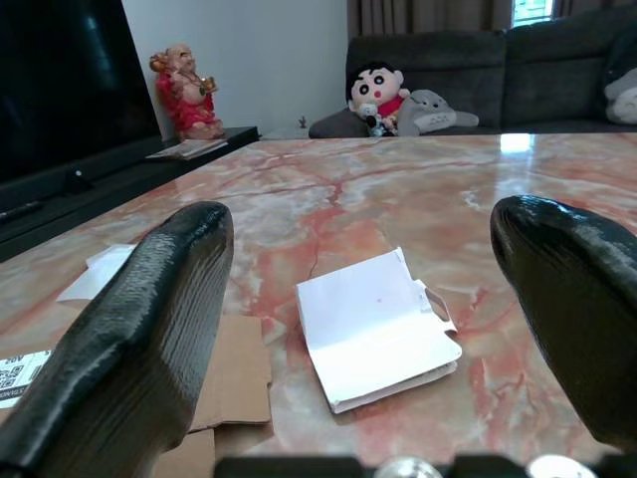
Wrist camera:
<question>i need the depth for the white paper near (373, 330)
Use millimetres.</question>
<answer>276 mm</answer>
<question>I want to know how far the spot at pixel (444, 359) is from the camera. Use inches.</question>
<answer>10 in</answer>
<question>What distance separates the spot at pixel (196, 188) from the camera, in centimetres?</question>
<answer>68 cm</answer>
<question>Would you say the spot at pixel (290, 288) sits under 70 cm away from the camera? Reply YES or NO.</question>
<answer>YES</answer>
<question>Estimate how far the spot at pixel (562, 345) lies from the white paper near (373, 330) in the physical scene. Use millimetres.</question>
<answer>203 mm</answer>
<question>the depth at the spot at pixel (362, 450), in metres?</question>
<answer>0.21 m</answer>
